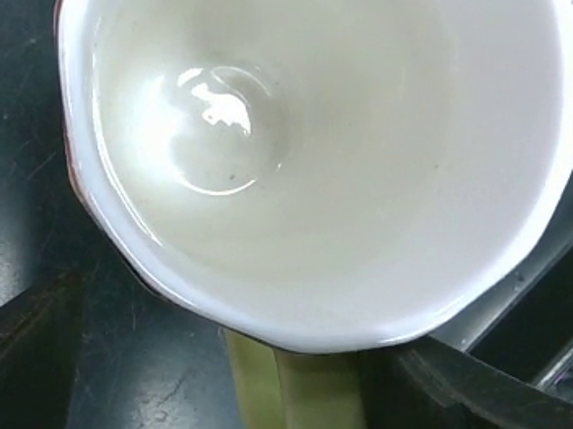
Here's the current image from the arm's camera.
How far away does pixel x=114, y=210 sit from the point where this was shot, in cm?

8.7 cm.

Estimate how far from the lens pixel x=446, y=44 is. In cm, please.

12.2 cm.

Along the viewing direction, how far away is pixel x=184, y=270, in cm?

9.3 cm.

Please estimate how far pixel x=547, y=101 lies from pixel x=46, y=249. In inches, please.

5.7 in.

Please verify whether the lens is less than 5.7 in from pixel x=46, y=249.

No.

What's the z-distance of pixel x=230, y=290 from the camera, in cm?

9.8 cm.

